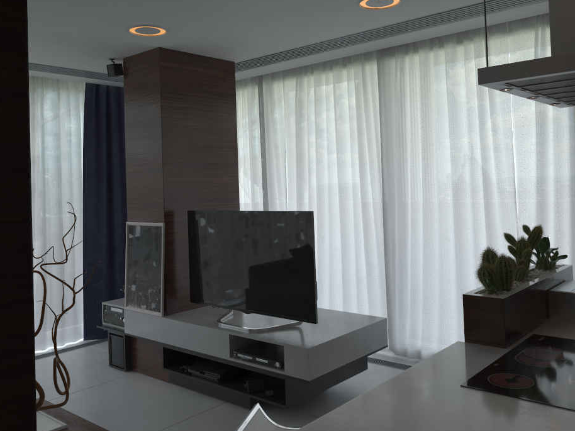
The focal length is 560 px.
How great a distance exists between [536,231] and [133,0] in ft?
8.24

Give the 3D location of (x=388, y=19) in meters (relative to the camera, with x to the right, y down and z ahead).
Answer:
(0.68, -1.32, 3.66)

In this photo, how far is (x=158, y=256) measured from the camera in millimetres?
4289

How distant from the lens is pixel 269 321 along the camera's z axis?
400 cm

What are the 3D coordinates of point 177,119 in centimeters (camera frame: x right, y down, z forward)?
(-86, -76, 432)

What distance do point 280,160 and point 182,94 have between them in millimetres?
1417

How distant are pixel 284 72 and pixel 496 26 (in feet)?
6.90

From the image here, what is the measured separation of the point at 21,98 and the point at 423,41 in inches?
173

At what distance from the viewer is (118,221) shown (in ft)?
19.1

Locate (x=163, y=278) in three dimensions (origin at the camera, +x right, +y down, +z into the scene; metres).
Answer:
(-0.93, 0.47, 4.25)

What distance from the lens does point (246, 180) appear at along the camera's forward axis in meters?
5.78

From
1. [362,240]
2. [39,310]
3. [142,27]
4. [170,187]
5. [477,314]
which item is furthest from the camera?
[39,310]

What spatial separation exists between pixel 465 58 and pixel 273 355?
2.55 m

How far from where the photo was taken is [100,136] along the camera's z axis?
563 centimetres

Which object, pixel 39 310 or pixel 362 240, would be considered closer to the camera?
pixel 362 240

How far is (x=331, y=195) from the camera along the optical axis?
5.06 metres

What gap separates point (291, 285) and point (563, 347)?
173 centimetres

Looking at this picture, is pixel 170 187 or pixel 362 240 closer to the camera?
pixel 170 187

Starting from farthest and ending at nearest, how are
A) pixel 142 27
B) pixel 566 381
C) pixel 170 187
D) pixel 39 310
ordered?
pixel 39 310 > pixel 170 187 > pixel 142 27 > pixel 566 381

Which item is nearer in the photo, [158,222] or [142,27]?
[142,27]

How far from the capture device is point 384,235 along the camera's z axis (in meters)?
4.69

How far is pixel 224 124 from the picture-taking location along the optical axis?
4.69 m

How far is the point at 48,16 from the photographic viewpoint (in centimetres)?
335
